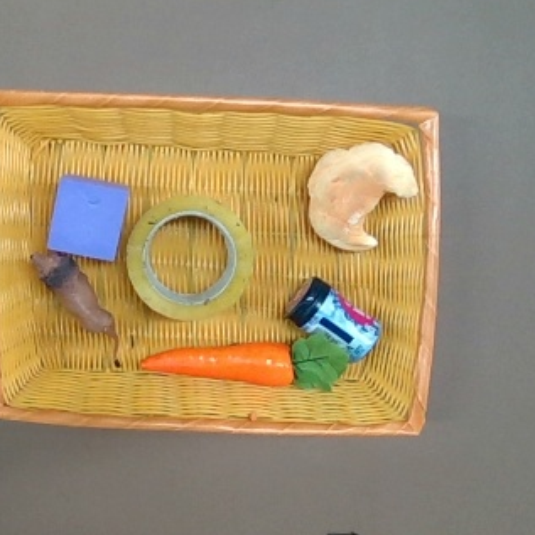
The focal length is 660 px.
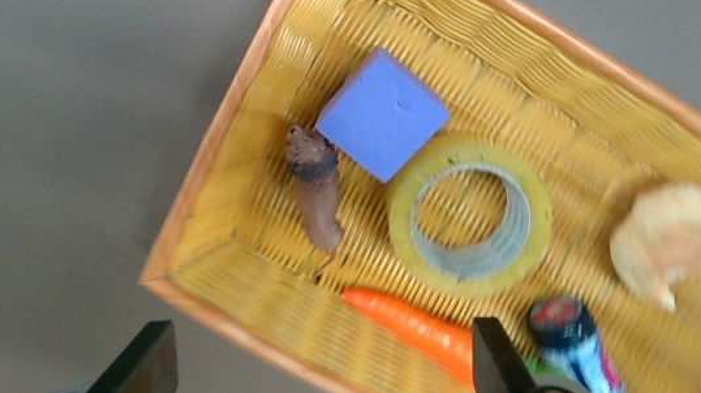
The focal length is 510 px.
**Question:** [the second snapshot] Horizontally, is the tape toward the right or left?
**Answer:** Right

